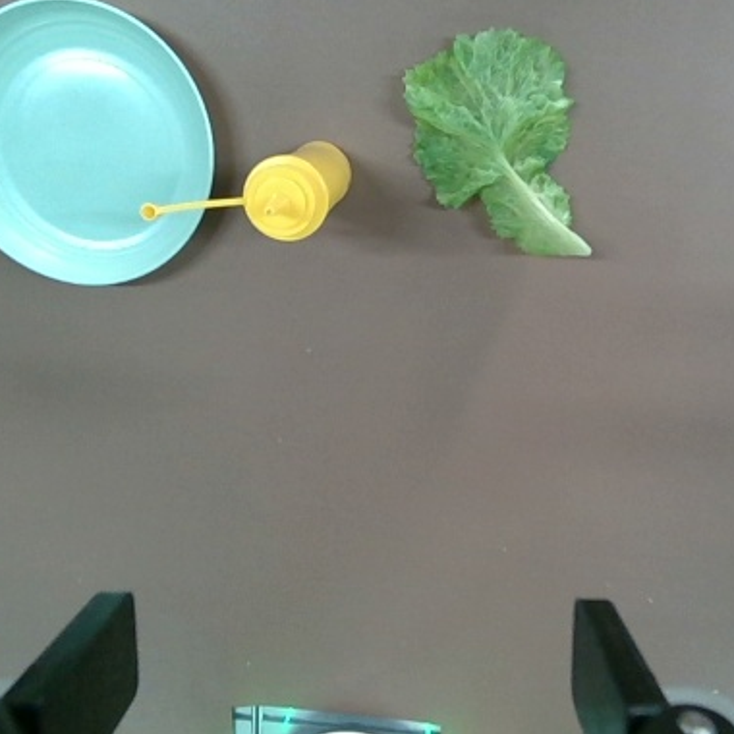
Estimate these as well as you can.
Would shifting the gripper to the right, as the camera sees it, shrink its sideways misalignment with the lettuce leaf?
Yes
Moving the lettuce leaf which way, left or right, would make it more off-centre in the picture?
Right
